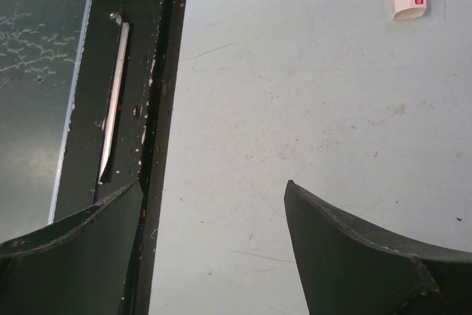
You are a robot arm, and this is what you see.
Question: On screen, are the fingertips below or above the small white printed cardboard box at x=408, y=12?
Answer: below

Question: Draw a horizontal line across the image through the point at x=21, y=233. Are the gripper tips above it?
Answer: yes

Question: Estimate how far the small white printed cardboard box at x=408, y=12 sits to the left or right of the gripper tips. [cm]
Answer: right 21.6 cm

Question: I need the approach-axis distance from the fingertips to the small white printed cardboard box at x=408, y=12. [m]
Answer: approximately 0.237 m

